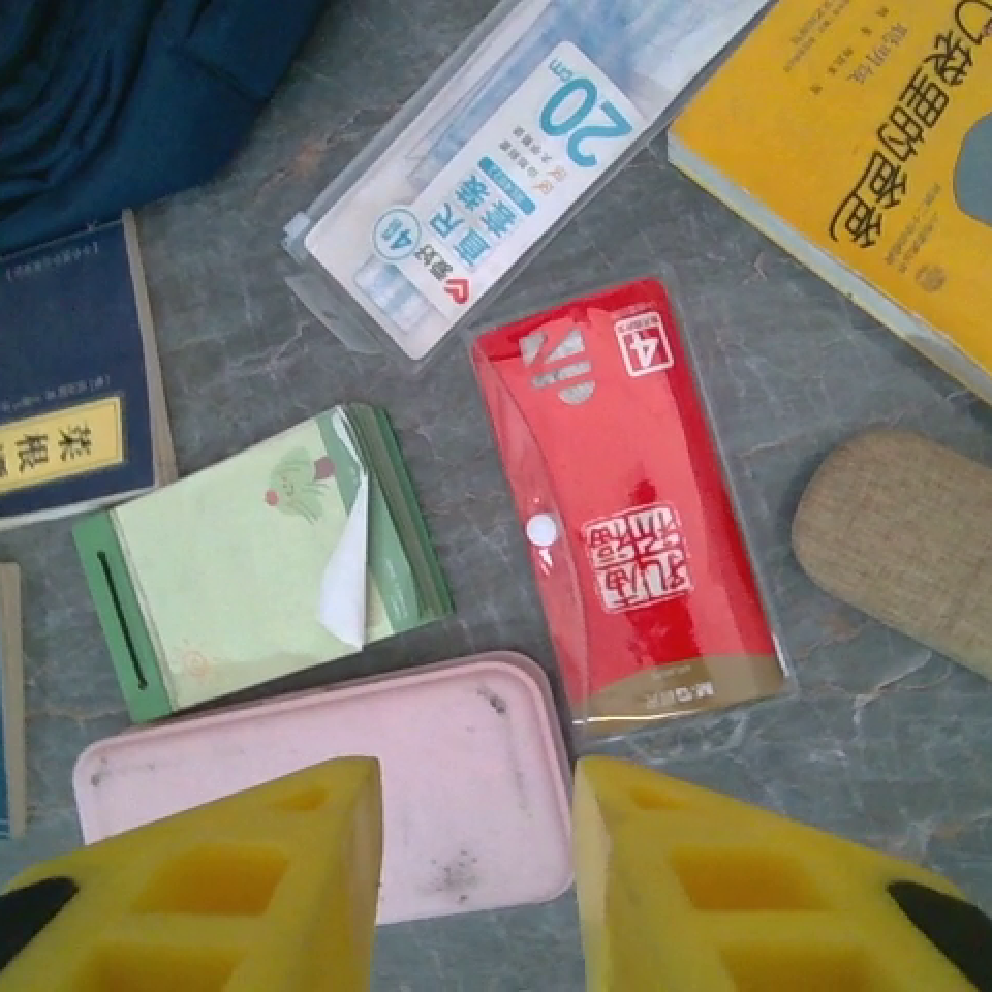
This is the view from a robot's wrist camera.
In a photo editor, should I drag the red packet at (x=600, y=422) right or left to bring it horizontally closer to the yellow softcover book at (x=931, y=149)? right
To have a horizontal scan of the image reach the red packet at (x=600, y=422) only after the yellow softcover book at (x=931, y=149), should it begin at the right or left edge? right
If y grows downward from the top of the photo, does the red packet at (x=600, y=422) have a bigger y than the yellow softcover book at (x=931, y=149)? yes
